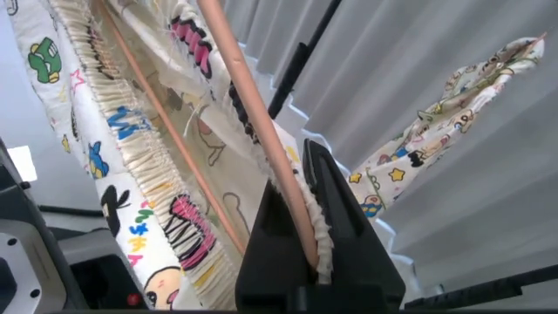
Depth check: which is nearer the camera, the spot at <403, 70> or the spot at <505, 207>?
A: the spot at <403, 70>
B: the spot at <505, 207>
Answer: B
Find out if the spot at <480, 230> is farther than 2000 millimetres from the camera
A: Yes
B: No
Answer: B
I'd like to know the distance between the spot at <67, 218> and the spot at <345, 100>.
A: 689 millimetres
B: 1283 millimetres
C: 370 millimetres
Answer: B
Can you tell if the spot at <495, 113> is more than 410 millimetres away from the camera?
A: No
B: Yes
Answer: B
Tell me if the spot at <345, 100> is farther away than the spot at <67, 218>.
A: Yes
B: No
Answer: A
